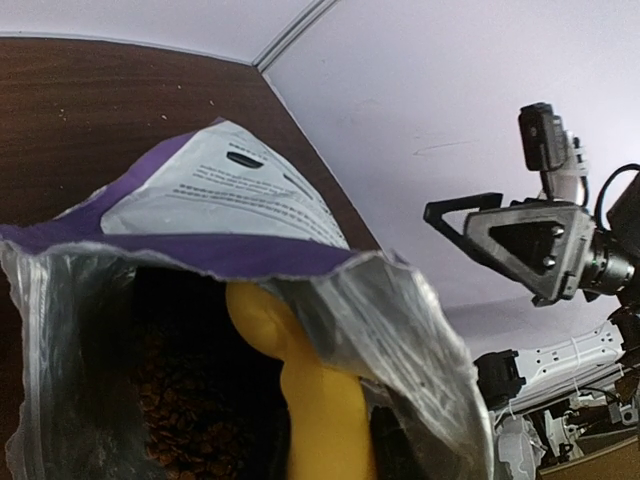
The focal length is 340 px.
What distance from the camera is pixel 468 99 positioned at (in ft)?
1.82

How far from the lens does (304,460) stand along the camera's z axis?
0.07 metres

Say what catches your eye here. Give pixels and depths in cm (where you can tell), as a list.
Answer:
- kibble [184,396]
- yellow scoop [320,399]: 8.1 cm

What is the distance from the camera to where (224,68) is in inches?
21.17

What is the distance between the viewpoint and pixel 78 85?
28.1 centimetres

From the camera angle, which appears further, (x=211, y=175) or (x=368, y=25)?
(x=368, y=25)

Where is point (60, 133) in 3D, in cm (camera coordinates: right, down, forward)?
(-26.3, -11.5, 24.5)

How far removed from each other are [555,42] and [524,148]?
0.45m

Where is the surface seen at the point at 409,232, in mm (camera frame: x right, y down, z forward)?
(167, -37, 684)

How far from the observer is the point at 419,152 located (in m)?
0.63

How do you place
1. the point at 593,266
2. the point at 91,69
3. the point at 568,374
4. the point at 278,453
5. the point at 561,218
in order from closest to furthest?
1. the point at 278,453
2. the point at 561,218
3. the point at 593,266
4. the point at 91,69
5. the point at 568,374

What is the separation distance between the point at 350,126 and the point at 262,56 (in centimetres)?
26.5

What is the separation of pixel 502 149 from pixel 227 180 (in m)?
0.59

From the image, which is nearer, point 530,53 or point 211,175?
point 211,175

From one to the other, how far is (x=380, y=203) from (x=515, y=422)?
0.63 metres

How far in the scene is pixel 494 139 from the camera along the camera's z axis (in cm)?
56.0

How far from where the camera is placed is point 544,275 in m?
0.18

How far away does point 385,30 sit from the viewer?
1.888 ft
